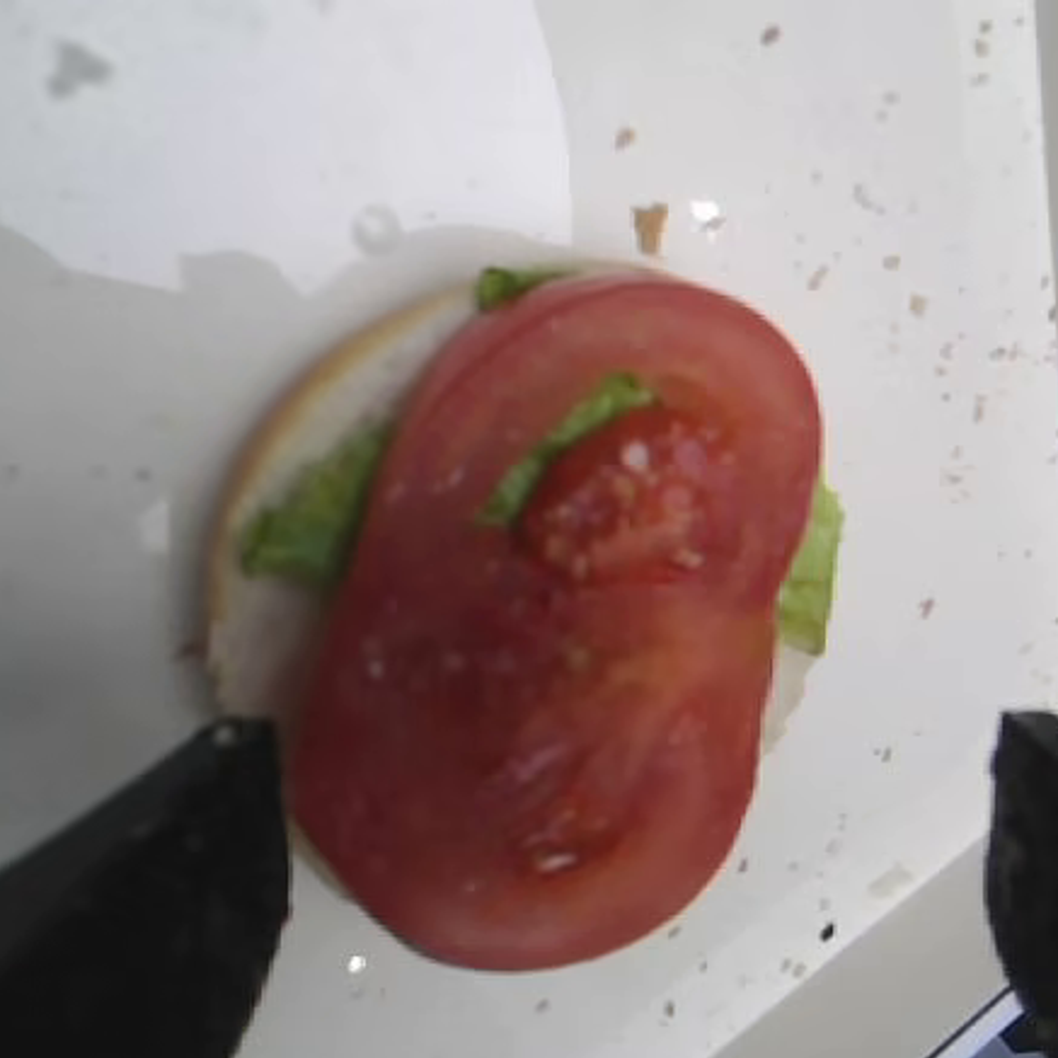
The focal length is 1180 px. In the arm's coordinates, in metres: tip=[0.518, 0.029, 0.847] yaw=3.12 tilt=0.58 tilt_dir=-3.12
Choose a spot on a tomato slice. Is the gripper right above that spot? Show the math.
Tomato slice: pixel (570, 618)
Spot straight below the gripper: (516, 696)
Offset right in the picture ≈ 0.008 m
Offset up in the picture ≈ 0.008 m
Picture right, in the arm's axes = (cos(yaw), sin(yaw)) = (cos(3.12), sin(3.12)) = (-1.000, 0.022)
Picture up, in the arm's axes = (-sin(yaw), cos(yaw)) = (-0.022, -1.000)
Move = offset right × picture right + offset up × picture up = 0.008 × (-1.000, 0.022) + 0.008 × (-0.022, -1.000) = (-0.008, -0.008) m
New position = tip + move = (0.518, 0.029) + (-0.008, -0.008) = (0.510, 0.021) m
Distance to move = √((-0.008)² + (-0.008)²) = 0.011 m
Lined up (within 0.02 m)? 0.011 < 0.02, so yes
